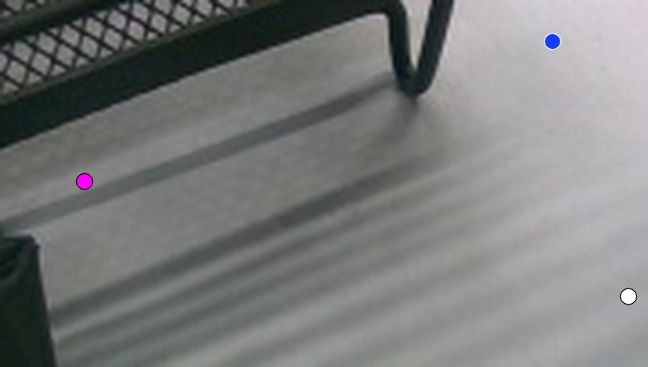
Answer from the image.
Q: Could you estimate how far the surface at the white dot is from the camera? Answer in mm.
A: 102
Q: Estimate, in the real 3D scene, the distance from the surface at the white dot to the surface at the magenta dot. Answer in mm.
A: 79
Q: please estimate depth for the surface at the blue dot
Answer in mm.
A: 126
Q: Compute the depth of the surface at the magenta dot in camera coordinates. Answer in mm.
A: 117
